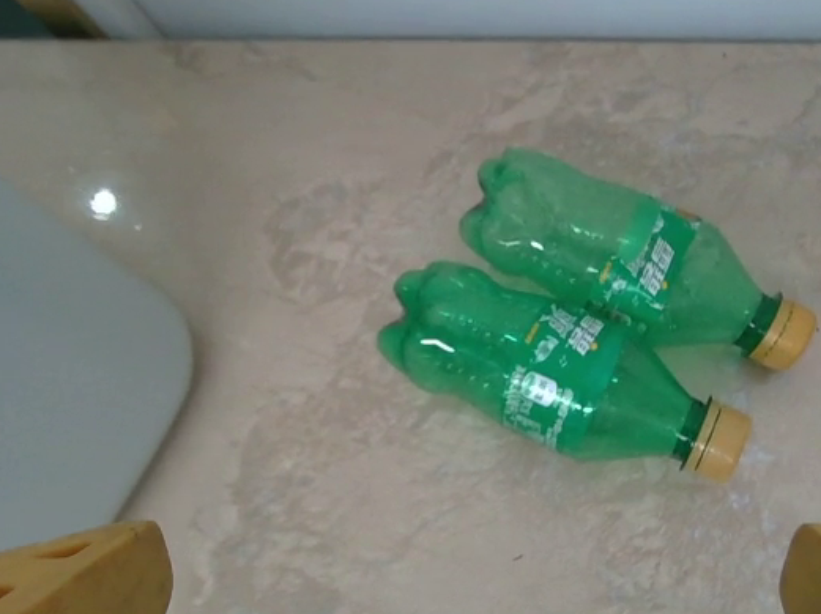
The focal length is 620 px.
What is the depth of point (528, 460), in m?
0.295
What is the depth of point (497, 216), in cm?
28.5
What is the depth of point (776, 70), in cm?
34.1
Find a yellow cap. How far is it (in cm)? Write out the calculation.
Location: (714, 458)
Edge pixels: (706, 475), (733, 410)
Apparent size = √((733 - 706)² + (475 - 410)²) = 70 px
True size ≈ 2.8 cm
Depth = focal length × true size / apparent size = 620 × 2.8 / 70 = 24.8 cm
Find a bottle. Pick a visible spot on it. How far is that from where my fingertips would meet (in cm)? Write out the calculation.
Where the fingertips would meet: at (475, 552), depth ≈ 9.4 cm
Bottle: at (560, 372), depth ≈ 24.3 cm
Forward = object depth - fingertip depth = 24.3 - 9.4 = 14.9 cm
Right of the fingertips ≈ 3.4 cm
Down from the fingertips ≈ -1.7 cm
Distance = √(forward² + right² + down²) = √(14.9² + 3.4² + (-1.7)²) = 15.4 cm
